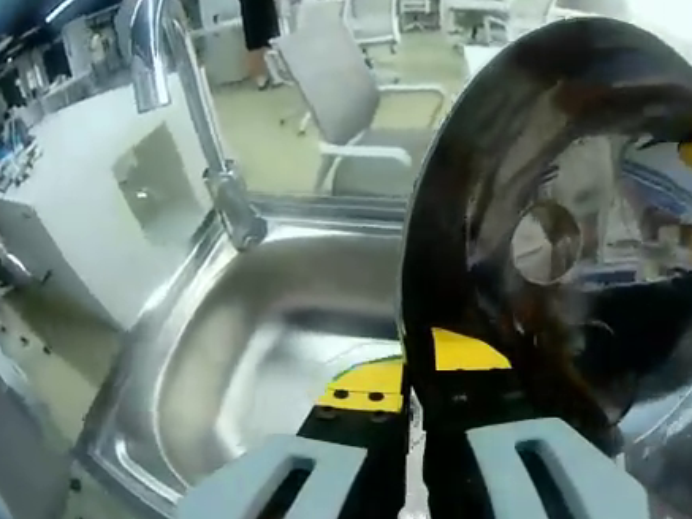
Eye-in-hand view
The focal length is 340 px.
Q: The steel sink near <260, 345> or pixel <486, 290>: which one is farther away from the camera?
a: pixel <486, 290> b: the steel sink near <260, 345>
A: b
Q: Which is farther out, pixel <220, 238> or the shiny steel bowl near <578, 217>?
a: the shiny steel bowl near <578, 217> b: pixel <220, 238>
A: b
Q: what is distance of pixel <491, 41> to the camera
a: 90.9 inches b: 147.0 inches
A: a
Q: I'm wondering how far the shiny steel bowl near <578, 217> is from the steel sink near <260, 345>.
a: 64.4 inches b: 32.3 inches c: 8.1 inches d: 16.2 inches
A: d
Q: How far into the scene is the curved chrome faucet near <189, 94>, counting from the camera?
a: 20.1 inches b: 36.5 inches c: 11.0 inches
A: c
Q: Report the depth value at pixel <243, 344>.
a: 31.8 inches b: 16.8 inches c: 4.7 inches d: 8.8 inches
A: b
